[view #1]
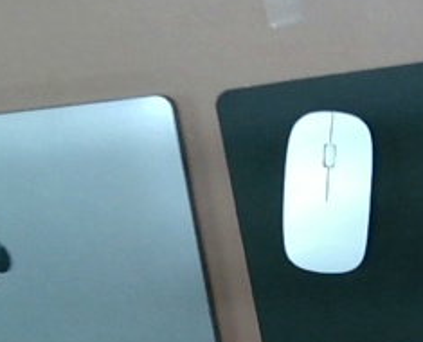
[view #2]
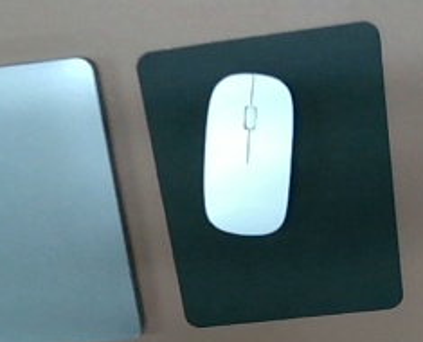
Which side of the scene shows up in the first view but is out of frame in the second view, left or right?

left

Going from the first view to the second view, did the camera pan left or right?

right

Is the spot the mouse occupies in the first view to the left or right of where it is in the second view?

right

